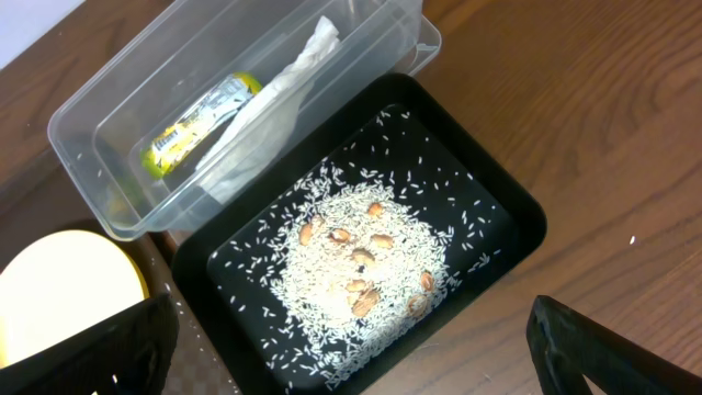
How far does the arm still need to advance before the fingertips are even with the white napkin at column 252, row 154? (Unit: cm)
22.0 cm
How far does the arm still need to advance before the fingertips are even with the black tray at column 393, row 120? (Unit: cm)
26.4 cm
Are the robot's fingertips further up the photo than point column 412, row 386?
Yes
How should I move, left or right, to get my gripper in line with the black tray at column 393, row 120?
Right
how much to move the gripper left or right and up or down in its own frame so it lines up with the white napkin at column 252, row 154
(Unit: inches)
Left by 3.3 in, down by 0.9 in
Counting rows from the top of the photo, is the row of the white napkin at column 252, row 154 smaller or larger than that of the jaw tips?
Smaller
